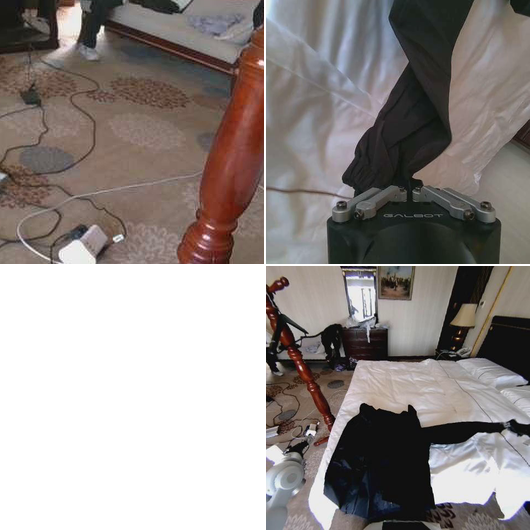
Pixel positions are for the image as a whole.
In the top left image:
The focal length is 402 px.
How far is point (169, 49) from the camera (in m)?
3.152
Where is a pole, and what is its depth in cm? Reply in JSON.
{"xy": [247, 136], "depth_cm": 62.7}
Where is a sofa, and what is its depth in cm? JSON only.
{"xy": [176, 27], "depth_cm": 309.7}
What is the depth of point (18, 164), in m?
1.754
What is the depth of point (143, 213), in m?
1.634
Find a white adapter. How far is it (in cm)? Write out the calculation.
Position in the image: (82, 250)
Edge pixels: (77, 240), (94, 263)
Span in pixels = √((94 − 77)² + (263 − 240)²) = 29 px
True span ≈ 8.9 cm
Distance from the camera = focal length × true span ÷ span in pixels = 402 × 8.9 ÷ 29 = 123.4 cm
